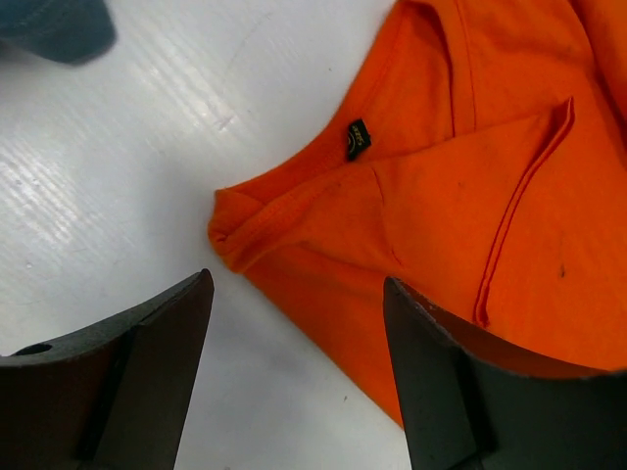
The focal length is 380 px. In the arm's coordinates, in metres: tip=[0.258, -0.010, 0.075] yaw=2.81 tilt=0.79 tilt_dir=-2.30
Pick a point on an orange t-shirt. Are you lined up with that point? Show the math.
Orange t-shirt: pixel (470, 196)
Spot straight below the gripper: (265, 257)
Error right in the picture ≈ 0.136 m
Error up in the picture ≈ 0.029 m
Picture right, in the arm's axes = (cos(yaw), sin(yaw)) = (cos(2.81), sin(2.81)) = (-0.946, 0.326)
Picture up, in the arm's axes = (-sin(yaw), cos(yaw)) = (-0.326, -0.946)
Move = error right * picture right + error up * picture up = 0.136 * (-0.946, 0.326) + 0.029 * (-0.326, -0.946) = (-0.138, 0.017) m
Target = tip + move = (0.258, -0.010) + (-0.138, 0.017) = (0.120, 0.007) m
Length of the move = sqrt((-0.138)^2 + 0.017^2) = 0.139 m
Lined up (within 0.02 m)? 0.139 >= 0.02, so no
